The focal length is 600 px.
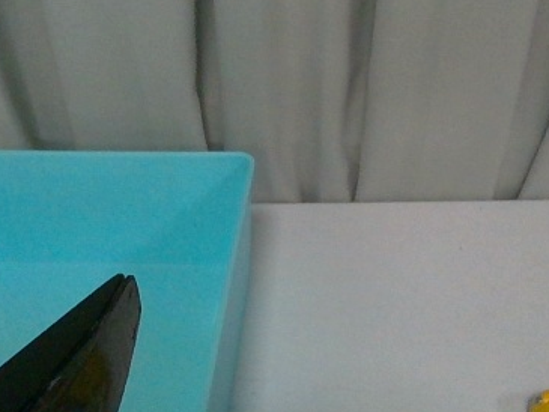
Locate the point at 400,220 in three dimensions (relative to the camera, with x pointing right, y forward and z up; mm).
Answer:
(110, 517, -12)

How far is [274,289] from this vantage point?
45.5cm

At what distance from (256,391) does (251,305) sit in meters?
0.070

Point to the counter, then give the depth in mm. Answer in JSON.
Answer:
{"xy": [438, 296], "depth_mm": 444}

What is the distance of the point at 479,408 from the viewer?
0.372 metres

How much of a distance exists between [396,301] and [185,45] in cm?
24.1

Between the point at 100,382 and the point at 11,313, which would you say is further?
the point at 11,313

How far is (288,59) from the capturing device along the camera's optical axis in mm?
444

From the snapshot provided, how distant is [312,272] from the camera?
1.536 feet

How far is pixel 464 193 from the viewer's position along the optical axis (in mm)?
531

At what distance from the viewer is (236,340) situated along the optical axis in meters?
0.386

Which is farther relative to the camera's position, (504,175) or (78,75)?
(504,175)

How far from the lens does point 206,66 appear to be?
0.454 m

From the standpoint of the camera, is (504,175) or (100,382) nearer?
(100,382)

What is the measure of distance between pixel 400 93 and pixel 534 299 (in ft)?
0.604

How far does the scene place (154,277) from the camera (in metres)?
0.467

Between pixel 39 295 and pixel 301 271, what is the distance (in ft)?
0.636

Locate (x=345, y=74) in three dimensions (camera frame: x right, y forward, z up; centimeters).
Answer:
(5.4, 45.3, 10.1)

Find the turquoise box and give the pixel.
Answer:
(94, 212)
